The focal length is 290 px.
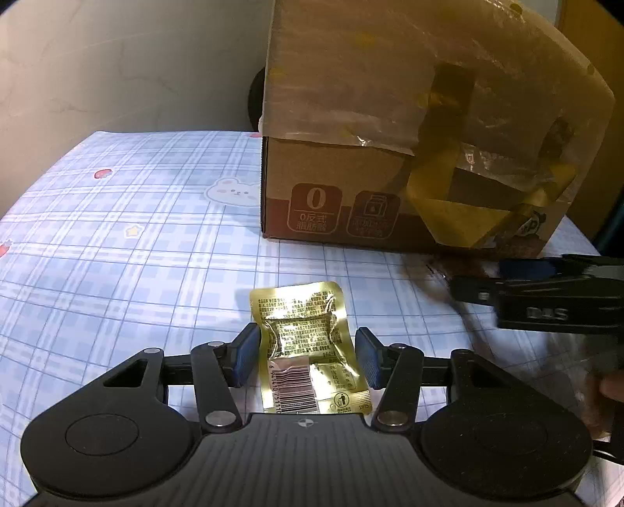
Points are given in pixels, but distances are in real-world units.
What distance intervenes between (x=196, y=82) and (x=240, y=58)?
23.7 centimetres

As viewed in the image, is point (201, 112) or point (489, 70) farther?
point (201, 112)

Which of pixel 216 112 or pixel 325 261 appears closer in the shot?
pixel 325 261

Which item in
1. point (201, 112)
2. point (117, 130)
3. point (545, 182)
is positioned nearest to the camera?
point (545, 182)

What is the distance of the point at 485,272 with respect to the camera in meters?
0.22

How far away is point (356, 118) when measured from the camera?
0.13 meters

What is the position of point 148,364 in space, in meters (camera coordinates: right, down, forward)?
(-0.052, 0.033, 0.080)

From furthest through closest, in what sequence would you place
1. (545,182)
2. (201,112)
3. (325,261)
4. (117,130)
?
(201,112) → (117,130) → (325,261) → (545,182)

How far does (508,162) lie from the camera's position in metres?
0.13

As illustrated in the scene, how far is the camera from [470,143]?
12.7 centimetres

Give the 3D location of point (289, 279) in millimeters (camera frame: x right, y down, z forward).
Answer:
(-14, 11, 195)

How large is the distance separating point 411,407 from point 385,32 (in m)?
0.14

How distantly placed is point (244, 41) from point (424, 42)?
49.99 inches

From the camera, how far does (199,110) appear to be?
1037 millimetres

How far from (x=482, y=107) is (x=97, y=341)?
0.25 m

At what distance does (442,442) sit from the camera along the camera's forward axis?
4.9cm

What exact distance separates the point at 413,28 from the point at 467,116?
0.05 metres

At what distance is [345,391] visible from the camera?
121 millimetres

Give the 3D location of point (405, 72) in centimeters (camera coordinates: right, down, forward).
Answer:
(4.4, -8.8, 11.1)

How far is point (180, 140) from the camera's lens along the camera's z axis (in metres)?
0.35

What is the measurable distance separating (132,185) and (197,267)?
6.13 inches

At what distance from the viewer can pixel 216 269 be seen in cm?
19.4

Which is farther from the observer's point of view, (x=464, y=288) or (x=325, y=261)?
(x=325, y=261)
